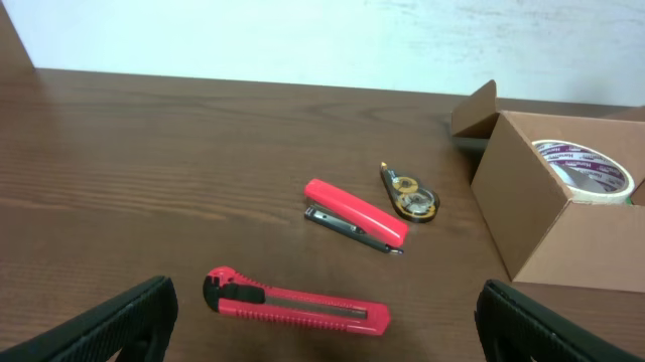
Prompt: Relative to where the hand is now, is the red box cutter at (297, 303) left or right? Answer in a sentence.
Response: With the gripper as reference, the red box cutter at (297, 303) sits to the left.

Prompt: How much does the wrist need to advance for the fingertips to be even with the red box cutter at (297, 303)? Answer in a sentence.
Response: In the pointing direction, the distance still to close between the jaws and the red box cutter at (297, 303) is 112mm.

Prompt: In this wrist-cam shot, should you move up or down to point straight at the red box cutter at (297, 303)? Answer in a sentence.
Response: In the wrist camera frame, the gripper points at the red box cutter at (297, 303) by going down.

